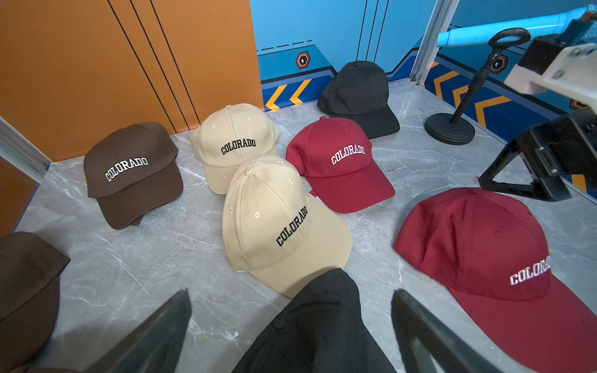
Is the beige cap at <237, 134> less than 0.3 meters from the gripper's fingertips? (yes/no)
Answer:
no
